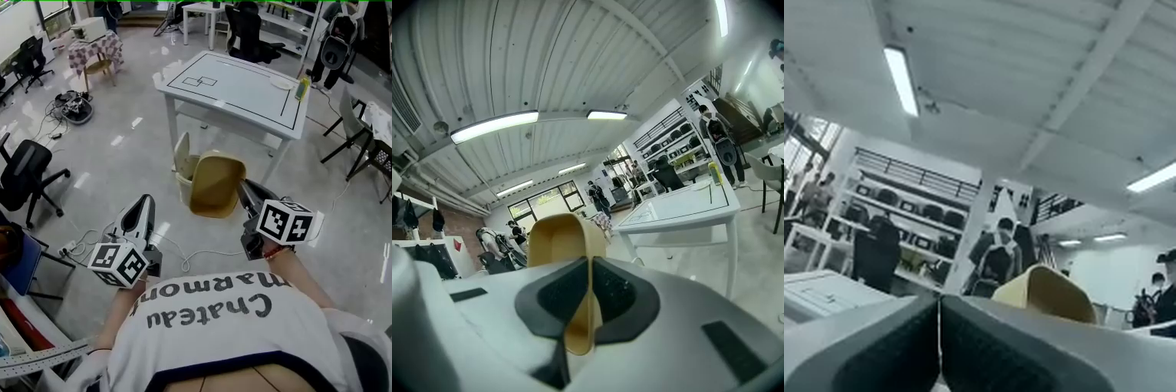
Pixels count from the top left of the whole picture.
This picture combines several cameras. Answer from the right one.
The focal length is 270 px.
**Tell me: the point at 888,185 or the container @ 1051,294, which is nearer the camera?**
container @ 1051,294

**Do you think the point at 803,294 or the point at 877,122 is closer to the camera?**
point at 803,294

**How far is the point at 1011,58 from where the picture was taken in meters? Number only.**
2.53

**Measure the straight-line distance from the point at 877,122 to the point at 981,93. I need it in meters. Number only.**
2.19

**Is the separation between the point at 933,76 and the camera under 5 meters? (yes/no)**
yes

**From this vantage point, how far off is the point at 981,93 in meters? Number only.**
3.24

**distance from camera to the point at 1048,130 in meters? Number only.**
3.25

